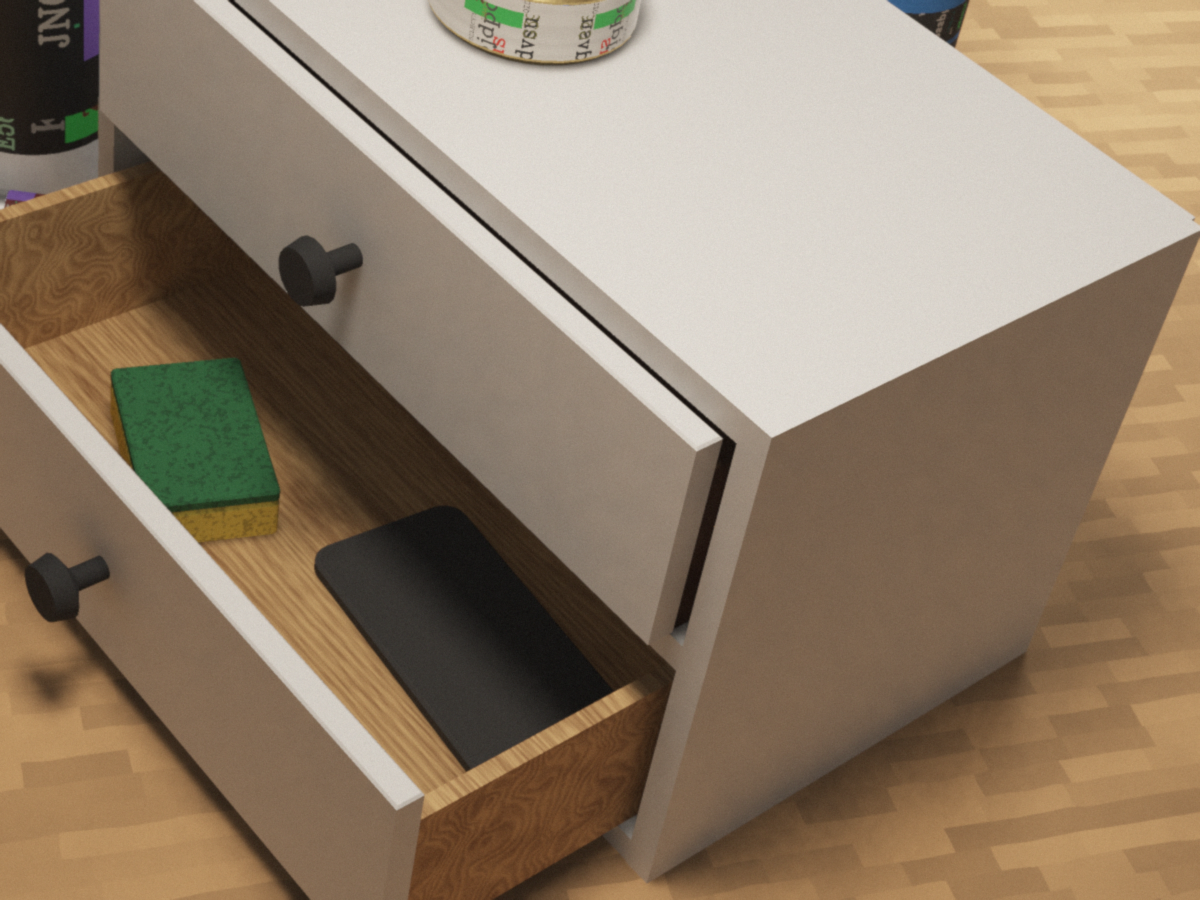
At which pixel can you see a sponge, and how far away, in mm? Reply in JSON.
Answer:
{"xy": [197, 445], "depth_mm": 983}

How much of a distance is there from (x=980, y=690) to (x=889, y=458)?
0.771ft

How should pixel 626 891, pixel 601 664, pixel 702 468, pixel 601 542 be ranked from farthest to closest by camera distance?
pixel 601 664 > pixel 626 891 > pixel 601 542 > pixel 702 468

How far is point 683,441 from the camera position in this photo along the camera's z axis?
2.486ft

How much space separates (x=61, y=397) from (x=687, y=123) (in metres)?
0.27

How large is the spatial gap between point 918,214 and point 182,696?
1.109 feet

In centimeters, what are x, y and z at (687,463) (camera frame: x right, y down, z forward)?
(2.9, 0.5, 76.0)

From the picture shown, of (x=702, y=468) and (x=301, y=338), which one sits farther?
(x=301, y=338)

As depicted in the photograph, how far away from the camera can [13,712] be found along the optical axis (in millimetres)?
915

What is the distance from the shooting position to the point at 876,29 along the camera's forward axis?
940 millimetres

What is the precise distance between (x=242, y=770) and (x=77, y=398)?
24.8 centimetres

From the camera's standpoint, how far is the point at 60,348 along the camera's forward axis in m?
1.05

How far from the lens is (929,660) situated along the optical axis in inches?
37.68

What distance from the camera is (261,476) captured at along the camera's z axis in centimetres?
97.5

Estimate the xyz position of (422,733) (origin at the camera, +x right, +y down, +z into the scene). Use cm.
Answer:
(-7.2, 11.5, 91.9)

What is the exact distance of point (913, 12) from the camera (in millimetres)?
1128

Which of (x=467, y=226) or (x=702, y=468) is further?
(x=467, y=226)

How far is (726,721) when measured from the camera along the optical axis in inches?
33.69
